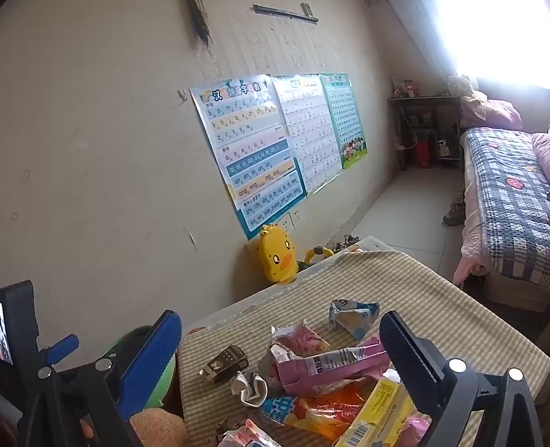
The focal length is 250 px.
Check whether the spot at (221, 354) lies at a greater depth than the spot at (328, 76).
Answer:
No
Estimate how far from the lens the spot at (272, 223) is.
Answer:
100.0 centimeters
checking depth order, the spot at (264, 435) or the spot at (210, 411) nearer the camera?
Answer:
The spot at (264, 435)
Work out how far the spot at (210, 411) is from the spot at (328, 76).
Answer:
152.2 centimeters
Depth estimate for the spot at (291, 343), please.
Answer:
31.8 centimeters
